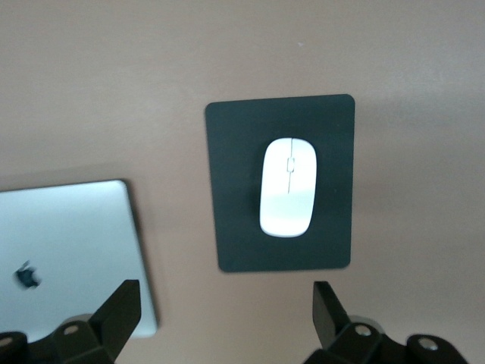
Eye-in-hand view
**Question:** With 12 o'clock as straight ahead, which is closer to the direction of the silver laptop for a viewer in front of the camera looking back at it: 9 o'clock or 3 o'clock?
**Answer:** 3 o'clock

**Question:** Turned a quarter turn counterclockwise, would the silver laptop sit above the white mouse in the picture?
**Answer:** no

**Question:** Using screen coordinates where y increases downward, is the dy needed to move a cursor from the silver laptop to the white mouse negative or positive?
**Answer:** negative

